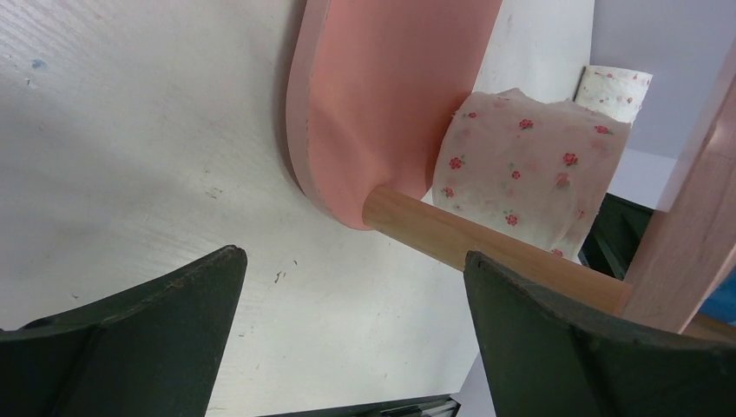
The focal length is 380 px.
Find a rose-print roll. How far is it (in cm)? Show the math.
Position in the image: (529, 152)
Edge pixels: (447, 132), (604, 194)
Size in the image = sqrt((604 - 447)^2 + (194 - 132)^2) = 169 px
Actual size: about 11.7 cm
Depth = focal length * actual size / size in the image = 380 * 11.7 / 169 = 26.3 cm
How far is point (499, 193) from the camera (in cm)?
26.7
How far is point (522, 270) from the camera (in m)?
0.189
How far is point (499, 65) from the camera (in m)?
0.409
